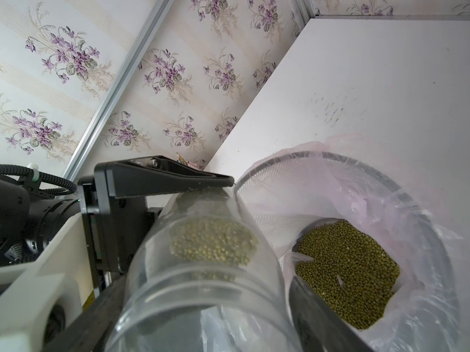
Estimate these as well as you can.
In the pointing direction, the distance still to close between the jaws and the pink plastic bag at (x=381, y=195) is 97 mm.
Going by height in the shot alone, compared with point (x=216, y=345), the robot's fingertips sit higher.
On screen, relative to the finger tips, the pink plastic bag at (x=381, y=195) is higher.
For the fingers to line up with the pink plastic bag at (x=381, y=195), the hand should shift 163 mm right.
